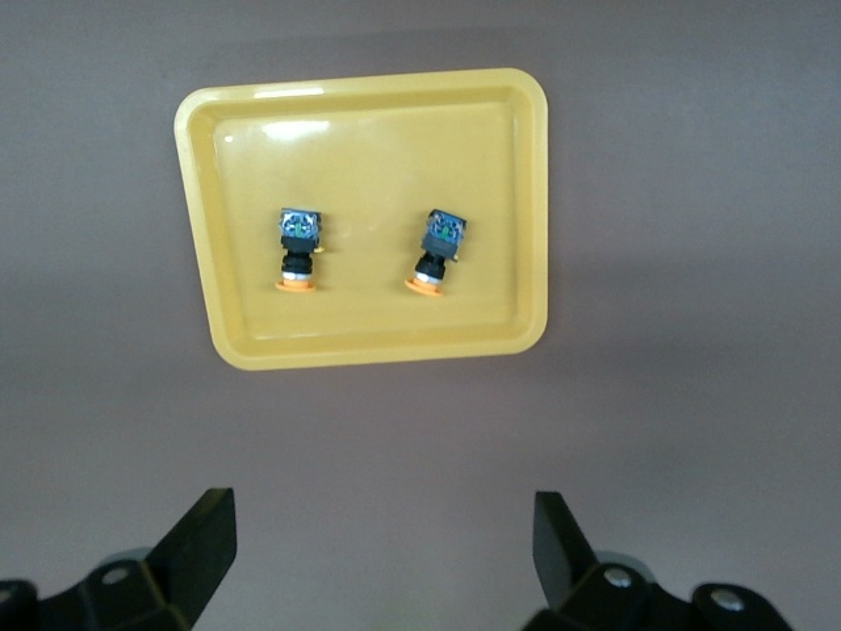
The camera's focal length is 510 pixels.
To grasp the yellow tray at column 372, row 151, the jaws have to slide left.
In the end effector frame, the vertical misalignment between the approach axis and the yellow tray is 18.0 cm up.
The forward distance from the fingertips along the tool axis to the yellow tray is 34.7 cm.
